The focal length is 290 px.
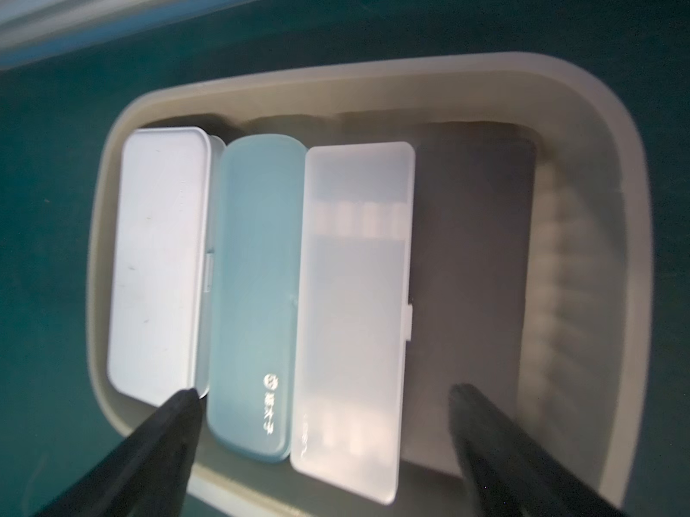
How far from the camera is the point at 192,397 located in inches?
3.46

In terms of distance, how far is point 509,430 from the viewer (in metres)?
0.076

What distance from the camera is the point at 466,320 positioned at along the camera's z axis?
184 mm

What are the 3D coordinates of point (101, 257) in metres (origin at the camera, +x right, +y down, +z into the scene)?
(-0.200, -0.001, 0.218)

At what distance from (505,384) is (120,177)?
30.5cm

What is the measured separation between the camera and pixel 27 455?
0.327 m

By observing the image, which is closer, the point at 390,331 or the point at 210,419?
the point at 390,331

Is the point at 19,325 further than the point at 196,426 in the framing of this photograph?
Yes

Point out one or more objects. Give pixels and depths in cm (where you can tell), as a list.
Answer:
- white case (160, 260): 20.4 cm
- dark case (472, 269): 18.2 cm
- clear case (355, 290)
- teal case (258, 269): 19.8 cm

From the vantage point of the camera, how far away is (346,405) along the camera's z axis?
182mm

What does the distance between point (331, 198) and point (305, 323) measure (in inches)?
3.04

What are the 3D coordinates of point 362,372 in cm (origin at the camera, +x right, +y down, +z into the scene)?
(0.9, 6.4, 18.0)

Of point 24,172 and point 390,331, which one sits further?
point 24,172

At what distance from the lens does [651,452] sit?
0.189 m

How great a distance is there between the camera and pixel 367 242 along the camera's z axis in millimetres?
178

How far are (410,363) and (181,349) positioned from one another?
0.527 feet

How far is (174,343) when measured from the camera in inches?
7.96

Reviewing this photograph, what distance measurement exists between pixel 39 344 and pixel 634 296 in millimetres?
537
